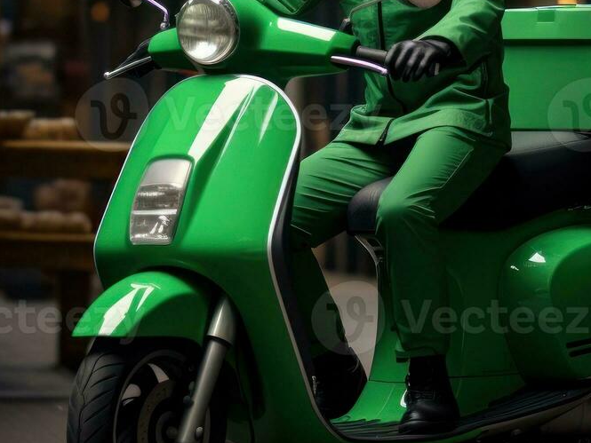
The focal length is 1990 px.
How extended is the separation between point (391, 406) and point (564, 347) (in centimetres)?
54

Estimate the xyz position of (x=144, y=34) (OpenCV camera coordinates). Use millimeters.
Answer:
(-2050, -2547, 27083)

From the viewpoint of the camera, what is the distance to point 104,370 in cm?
496

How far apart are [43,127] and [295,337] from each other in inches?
200

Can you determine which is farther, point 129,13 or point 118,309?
point 129,13

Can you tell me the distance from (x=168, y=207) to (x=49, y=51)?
9.84 metres

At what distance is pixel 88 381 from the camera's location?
4.96 meters

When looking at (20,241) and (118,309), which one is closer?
(118,309)

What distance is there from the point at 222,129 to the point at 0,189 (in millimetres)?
11063

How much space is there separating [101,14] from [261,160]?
81.1 feet

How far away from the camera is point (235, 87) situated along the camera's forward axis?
17.4ft

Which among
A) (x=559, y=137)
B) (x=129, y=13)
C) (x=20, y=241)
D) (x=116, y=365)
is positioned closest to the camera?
(x=116, y=365)

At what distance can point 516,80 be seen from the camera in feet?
20.4

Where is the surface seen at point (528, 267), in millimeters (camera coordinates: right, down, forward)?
(663, 132, 5653)

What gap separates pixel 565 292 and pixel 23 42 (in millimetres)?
10402

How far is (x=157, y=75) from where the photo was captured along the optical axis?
25181mm

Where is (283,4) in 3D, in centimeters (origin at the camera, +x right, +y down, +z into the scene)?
(-4, -64, 587)

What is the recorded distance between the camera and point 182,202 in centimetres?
514

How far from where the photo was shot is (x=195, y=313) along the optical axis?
507 centimetres

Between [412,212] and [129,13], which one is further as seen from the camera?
[129,13]

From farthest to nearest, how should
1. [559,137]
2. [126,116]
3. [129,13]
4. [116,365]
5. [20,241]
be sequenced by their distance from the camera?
[129,13]
[126,116]
[20,241]
[559,137]
[116,365]

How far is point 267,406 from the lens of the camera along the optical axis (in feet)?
17.1

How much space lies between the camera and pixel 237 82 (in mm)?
5320
